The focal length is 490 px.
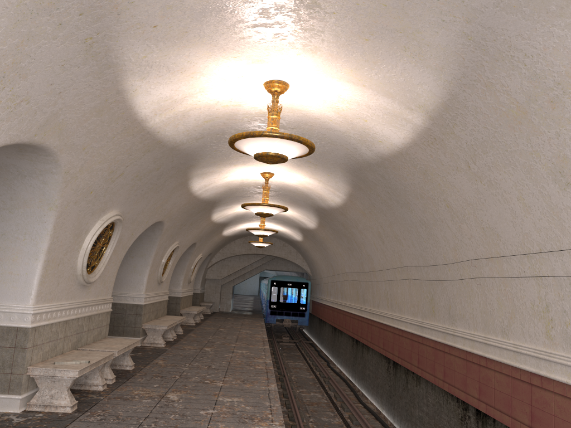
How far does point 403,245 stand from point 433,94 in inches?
178

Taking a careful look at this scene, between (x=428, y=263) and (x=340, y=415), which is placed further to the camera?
(x=340, y=415)

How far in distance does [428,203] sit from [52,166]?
4790 mm

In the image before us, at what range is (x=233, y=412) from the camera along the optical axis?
642 cm

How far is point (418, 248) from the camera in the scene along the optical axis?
822 centimetres

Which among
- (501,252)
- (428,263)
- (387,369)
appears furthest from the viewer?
(387,369)

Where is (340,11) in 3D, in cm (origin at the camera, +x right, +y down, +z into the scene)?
(46, -169, 414)

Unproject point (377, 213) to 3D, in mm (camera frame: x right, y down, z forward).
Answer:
(1721, -16, 9280)

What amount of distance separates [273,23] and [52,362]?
4965 millimetres

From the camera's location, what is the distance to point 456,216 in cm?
632

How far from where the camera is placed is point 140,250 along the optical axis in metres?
11.8

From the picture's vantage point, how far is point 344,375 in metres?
15.5

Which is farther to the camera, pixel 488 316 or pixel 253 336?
pixel 253 336

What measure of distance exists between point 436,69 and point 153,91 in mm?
2897

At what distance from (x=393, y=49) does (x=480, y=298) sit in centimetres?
351

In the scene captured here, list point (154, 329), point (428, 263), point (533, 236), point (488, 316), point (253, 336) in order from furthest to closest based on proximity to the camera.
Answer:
point (253, 336) > point (154, 329) > point (428, 263) > point (488, 316) > point (533, 236)

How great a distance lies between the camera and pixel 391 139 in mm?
6296

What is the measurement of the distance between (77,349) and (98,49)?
203 inches

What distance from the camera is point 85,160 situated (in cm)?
567

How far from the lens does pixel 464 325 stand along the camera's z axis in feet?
22.5

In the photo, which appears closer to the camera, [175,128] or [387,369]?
[175,128]

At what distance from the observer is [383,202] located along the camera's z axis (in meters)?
8.57

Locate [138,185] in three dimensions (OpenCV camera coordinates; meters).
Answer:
(-2.31, -0.45, 7.73)
